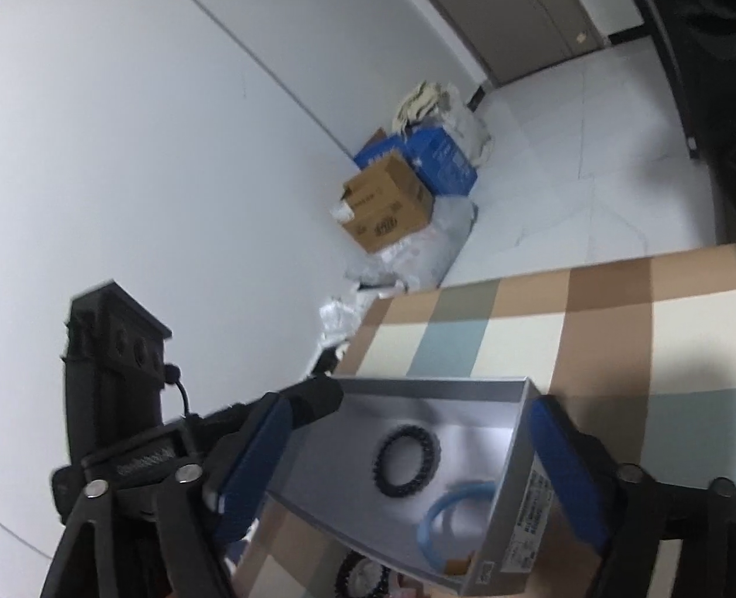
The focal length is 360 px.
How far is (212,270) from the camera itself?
98.0 centimetres

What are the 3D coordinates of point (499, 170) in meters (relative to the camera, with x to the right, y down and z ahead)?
(0.509, -0.509, 1.293)

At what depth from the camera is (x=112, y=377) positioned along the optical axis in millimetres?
144

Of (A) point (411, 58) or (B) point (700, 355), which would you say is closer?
(B) point (700, 355)

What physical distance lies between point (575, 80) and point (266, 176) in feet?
5.178

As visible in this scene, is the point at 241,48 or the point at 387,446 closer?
the point at 387,446

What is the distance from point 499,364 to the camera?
233mm

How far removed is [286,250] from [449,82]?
1529mm

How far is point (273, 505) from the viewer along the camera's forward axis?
0.292 metres

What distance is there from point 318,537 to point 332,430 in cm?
8.9

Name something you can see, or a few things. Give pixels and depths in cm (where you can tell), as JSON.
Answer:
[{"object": "grey open box", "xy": [524, 537], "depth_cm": 12.3}, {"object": "black bead bracelet", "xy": [363, 579]}, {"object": "black spiral hair tie", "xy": [406, 460]}]

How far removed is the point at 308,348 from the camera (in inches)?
45.40

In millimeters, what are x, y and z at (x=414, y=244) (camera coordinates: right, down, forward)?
(141, -166, 1087)

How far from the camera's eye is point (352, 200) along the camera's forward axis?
112.4 centimetres

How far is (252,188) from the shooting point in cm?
106.9

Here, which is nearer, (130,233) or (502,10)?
(130,233)

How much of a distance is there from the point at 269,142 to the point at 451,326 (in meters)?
1.068

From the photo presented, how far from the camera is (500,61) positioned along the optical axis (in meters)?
1.869
